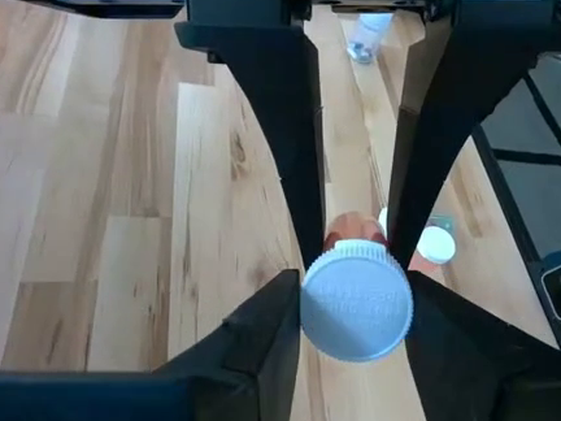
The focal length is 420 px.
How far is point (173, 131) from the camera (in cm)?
34.9
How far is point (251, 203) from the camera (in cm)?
33.7
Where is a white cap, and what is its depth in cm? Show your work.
Pixel: (356, 300)
Edges: (301, 300), (412, 300)
Apparent size = 412 − 301 = 111 px
Real size ≈ 2.4 cm
Depth = focal length × real size / apparent size = 420 × 2.4 / 111 = 9.1 cm
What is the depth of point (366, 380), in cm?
29.2
